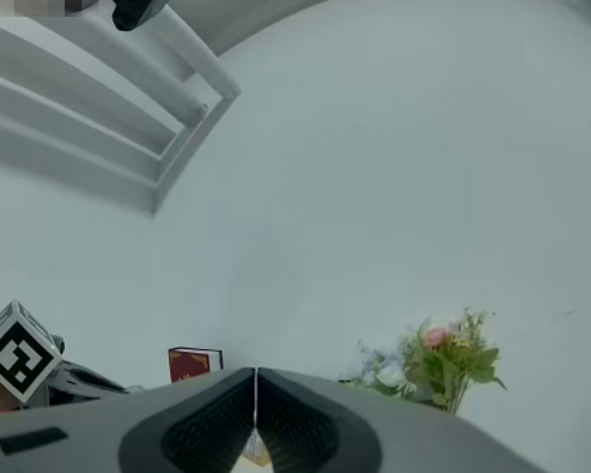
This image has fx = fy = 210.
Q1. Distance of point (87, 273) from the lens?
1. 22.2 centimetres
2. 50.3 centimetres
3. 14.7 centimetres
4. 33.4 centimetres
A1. 2

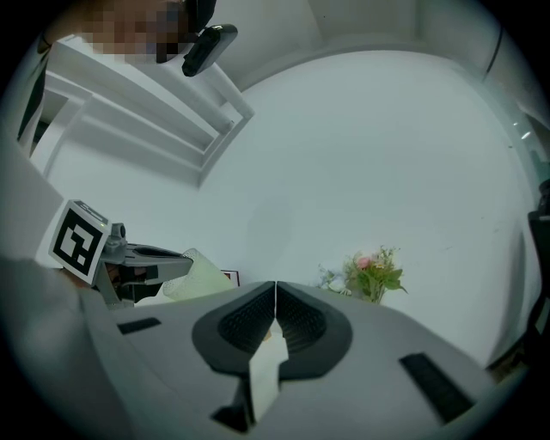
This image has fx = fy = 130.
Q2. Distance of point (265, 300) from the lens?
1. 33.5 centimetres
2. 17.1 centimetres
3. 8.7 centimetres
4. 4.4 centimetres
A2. 3

